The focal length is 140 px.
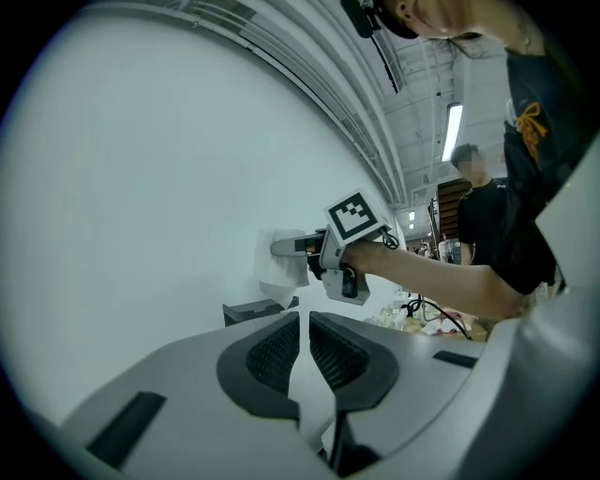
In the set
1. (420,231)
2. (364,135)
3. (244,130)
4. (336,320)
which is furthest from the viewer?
(420,231)

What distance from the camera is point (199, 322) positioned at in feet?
0.802

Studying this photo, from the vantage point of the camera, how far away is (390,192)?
2.771 m

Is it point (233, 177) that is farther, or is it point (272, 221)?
point (272, 221)

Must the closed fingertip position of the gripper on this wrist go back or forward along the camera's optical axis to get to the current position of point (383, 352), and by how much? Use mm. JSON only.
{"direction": "back", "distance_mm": 62}

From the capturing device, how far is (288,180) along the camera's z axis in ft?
1.847

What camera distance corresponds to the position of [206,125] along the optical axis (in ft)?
1.047

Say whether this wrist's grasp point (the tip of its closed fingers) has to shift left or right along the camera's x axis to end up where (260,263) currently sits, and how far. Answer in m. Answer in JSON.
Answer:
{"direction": "left", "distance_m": 0.087}

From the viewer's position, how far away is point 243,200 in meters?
0.392

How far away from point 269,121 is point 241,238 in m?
0.586

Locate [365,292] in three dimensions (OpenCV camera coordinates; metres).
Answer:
(0.109, 0.091, 0.223)

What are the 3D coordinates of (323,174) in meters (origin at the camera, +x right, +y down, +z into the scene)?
(0.136, -0.405, 0.822)

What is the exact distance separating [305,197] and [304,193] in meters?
0.019

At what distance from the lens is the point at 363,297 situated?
0.701ft

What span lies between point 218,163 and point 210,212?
156 mm

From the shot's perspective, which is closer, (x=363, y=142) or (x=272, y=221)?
(x=272, y=221)

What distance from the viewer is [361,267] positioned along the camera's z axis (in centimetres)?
21.0

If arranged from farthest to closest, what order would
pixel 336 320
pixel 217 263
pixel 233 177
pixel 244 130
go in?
pixel 244 130 → pixel 233 177 → pixel 217 263 → pixel 336 320

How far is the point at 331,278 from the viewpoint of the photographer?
0.213 metres

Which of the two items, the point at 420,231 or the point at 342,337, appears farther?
the point at 420,231

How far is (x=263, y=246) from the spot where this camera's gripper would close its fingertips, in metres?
0.176

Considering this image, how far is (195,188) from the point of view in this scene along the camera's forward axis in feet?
0.953

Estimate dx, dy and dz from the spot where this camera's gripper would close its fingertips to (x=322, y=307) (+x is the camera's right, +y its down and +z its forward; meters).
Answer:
(0.079, 0.240, 0.466)

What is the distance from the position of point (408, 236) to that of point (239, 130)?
22.986 ft

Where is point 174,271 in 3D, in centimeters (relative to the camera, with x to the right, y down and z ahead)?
(-26.4, 6.5, 23.3)

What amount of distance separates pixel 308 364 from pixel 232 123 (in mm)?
952

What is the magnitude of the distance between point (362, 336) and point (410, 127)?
2712mm
